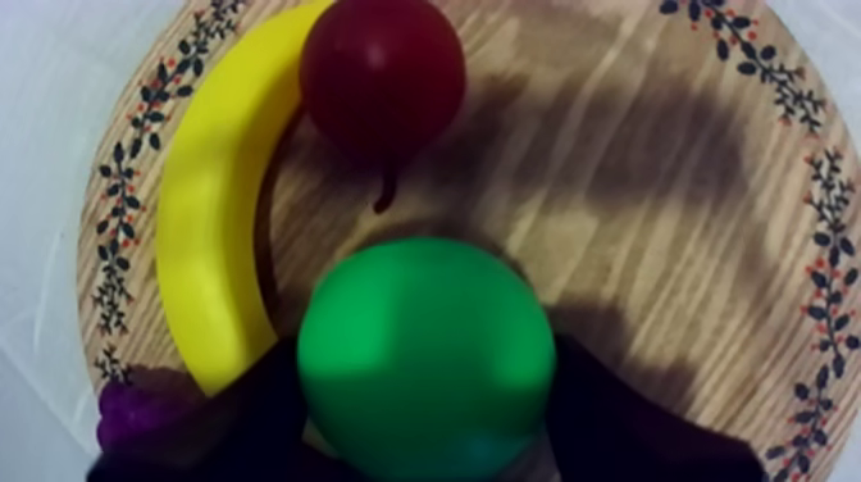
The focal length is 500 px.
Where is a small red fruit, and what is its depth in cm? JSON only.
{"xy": [382, 78], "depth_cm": 12.0}
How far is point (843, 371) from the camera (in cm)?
12.7
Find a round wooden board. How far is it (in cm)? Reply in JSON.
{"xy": [639, 154], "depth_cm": 14.7}
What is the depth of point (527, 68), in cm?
15.3
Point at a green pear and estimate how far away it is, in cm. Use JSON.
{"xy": [427, 354], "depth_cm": 10.2}
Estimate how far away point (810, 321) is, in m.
0.132
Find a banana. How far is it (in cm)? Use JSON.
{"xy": [205, 205], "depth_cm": 13.1}
